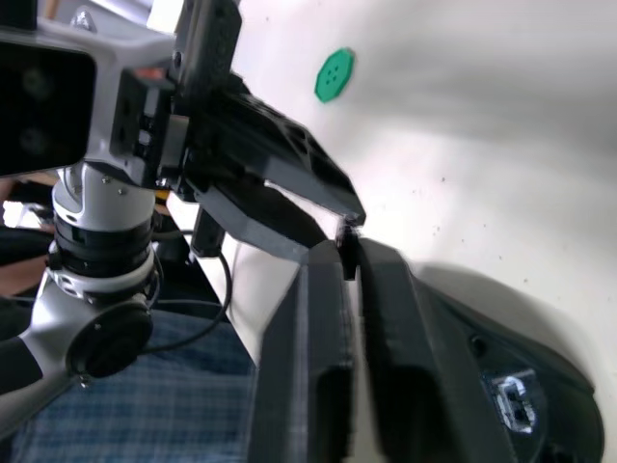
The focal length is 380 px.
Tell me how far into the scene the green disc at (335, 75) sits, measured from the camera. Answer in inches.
12.3in
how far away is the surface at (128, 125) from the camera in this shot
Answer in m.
0.139m
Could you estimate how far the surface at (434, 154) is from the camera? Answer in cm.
21.7cm
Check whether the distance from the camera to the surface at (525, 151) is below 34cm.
yes
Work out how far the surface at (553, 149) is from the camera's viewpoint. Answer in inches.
6.5in
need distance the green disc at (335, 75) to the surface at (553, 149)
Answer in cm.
19.3cm
